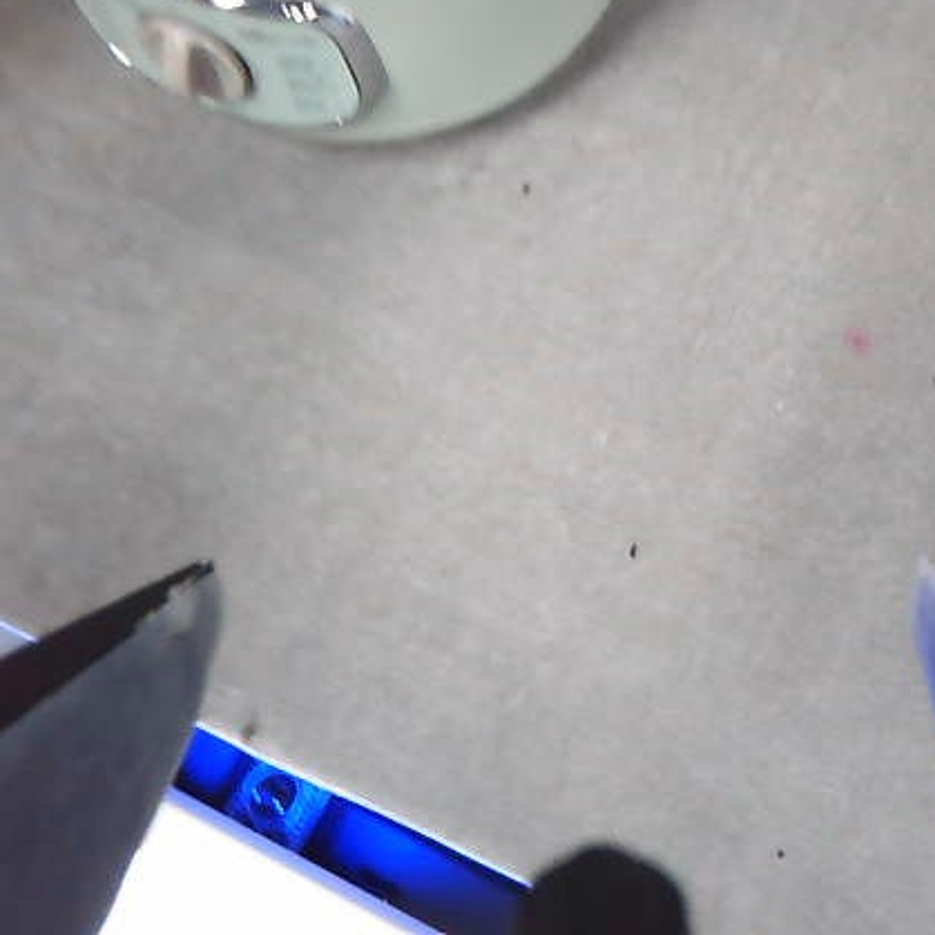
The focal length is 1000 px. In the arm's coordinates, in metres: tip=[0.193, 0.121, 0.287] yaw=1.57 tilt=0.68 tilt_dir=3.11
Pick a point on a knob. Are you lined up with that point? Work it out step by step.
Knob: pixel (197, 65)
Where the gripper would land if lowered straight down: (561, 677)
Error right in the image ~ -0.134 m
Error up in the image ~ 0.202 m
Image right, in the arm's axes = (cos(yaw), sin(yaw)) = (cos(1.57), sin(1.57)) = (0.001, 1.000)
Image up, in the arm's axes = (-sin(yaw), cos(yaw)) = (-1.000, 0.001)
Move = error right * image right + error up * image up = -0.134 * (0.001, 1.000) + 0.202 * (-1.000, 0.001) = (-0.202, -0.134) m
Target = tip + move = (0.193, 0.121) + (-0.202, -0.134) = (-0.009, -0.013) m
Length of the move = sqrt((-0.202)**2 + (-0.134)**2) = 0.242 m
Lined up (within 0.02 m)? 0.242 >= 0.02, so no
